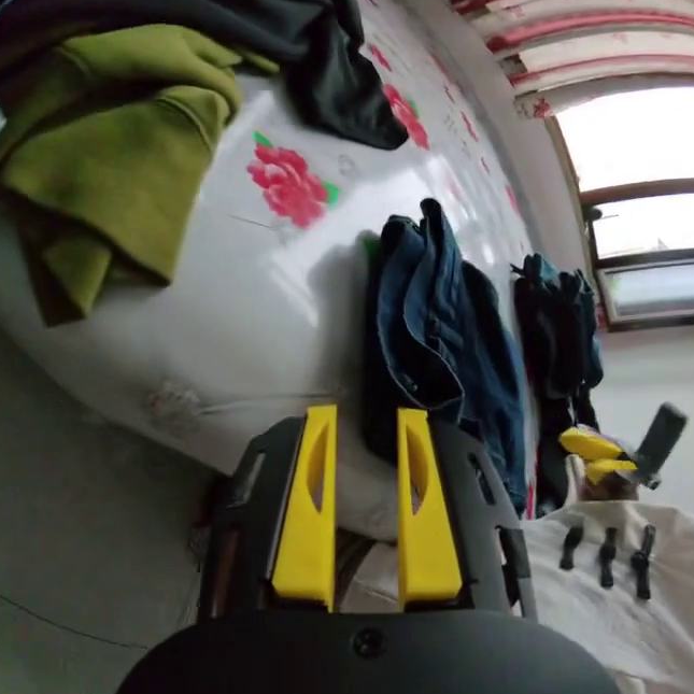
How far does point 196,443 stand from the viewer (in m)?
0.147

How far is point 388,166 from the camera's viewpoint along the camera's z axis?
0.338 m

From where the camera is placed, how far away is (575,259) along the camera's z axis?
155.1cm

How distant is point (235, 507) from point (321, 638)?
0.146ft

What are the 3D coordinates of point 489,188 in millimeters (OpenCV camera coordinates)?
(433, -525, 851)

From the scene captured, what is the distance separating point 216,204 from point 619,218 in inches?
95.33

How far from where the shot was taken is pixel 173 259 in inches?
5.10

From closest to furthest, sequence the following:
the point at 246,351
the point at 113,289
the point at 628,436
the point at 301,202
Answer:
the point at 113,289 → the point at 246,351 → the point at 301,202 → the point at 628,436

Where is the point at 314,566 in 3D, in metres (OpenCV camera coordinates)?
(-0.009, 0.049, 0.057)

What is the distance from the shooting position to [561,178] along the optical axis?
1.286 metres

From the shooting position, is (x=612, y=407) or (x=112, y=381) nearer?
(x=112, y=381)

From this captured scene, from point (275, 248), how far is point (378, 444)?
15.1 cm

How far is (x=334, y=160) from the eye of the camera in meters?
0.259

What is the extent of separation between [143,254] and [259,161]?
0.123 meters

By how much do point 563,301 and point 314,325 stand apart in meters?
0.774

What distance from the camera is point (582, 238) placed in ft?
4.748

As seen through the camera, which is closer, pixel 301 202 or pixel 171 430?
pixel 171 430

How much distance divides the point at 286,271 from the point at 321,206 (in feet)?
0.252

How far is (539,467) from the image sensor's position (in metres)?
0.757

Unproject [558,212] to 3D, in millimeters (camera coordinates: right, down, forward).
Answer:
(1181, -842, 1423)

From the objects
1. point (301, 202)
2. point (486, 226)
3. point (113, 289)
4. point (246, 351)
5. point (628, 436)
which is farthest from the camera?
point (628, 436)

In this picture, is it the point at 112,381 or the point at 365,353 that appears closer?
the point at 112,381

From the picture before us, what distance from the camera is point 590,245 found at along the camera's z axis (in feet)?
5.251
